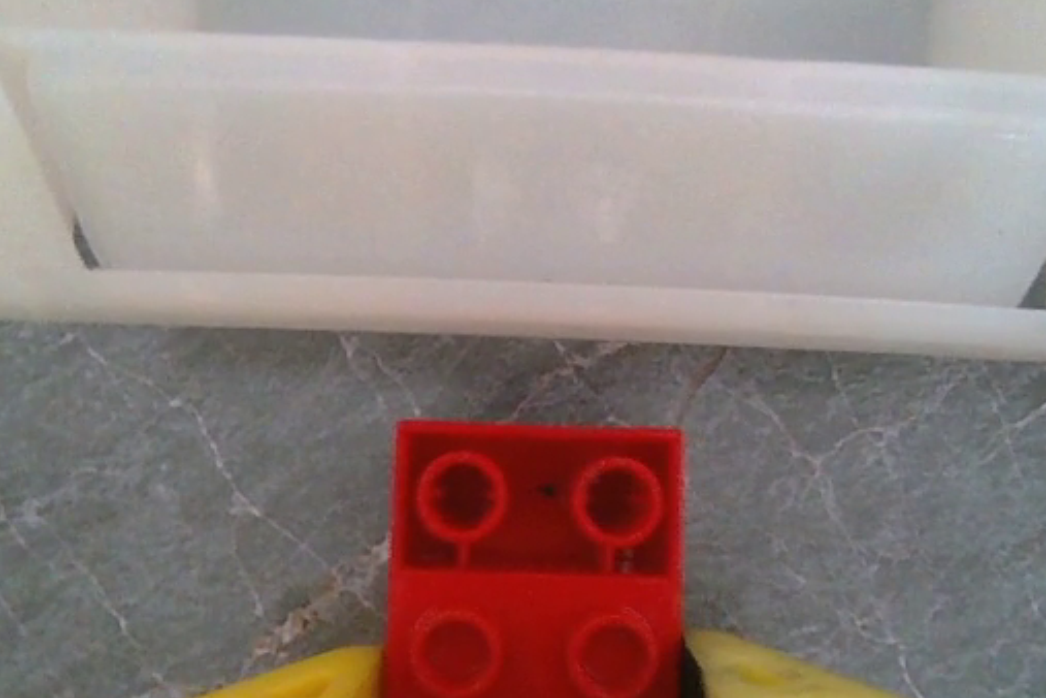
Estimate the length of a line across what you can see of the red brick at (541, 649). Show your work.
Real span ≈ 3.1 cm
Edges: (386, 645), (681, 654)
Span in pixels = √((681 - 386)² + (654 - 645)²) = 295 px
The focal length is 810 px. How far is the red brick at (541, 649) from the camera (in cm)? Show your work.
Depth = focal length × real span / span in pixels = 810 × 3.1 / 295 = 8.5 cm
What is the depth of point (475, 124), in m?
0.066
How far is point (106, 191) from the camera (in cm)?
6.9
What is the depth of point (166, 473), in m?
0.106
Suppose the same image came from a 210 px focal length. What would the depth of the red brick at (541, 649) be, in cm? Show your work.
Depth = focal length × real span / span in pixels = 210 × 3.1 / 295 = 2.2 cm
